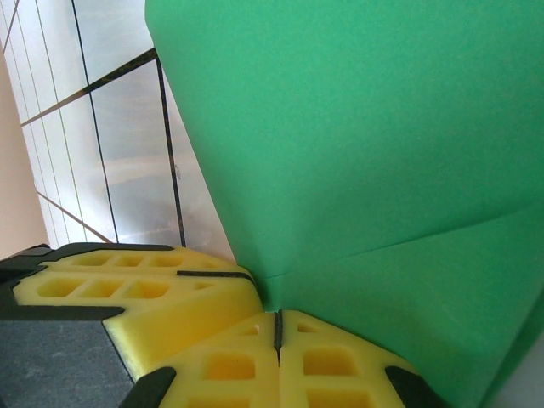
Tell me which of point (507,29) and point (67,247) is more distant from the lens. point (67,247)
how far between the paper at (365,136) and point (252,201) approx. 4.1 cm
Given 10 cm, is the paper at (365,136) nearer the camera than that? Write 1 for yes and 0 for no. 1
How far does the camera sit from point (167,269)? approx. 10.0 cm
Which one is closer up, point (66,197) or point (337,172)? point (337,172)
Of point (252,201) and point (150,48), which sits deeper in the scene? point (150,48)
